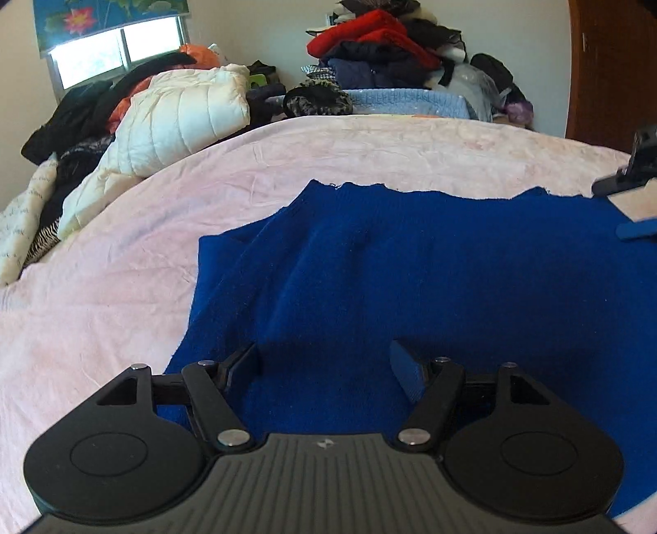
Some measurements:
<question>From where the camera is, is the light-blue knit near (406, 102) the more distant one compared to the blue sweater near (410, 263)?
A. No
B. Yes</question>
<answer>B</answer>
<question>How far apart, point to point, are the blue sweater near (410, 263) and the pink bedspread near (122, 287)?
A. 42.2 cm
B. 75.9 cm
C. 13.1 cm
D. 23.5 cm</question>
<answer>D</answer>
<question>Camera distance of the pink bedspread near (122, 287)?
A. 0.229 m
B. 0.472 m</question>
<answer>A</answer>
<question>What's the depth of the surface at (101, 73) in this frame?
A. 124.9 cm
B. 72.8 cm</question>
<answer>A</answer>
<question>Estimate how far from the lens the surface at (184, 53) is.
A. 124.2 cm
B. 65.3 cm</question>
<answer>B</answer>
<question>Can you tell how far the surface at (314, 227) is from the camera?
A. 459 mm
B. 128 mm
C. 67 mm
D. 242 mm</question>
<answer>D</answer>
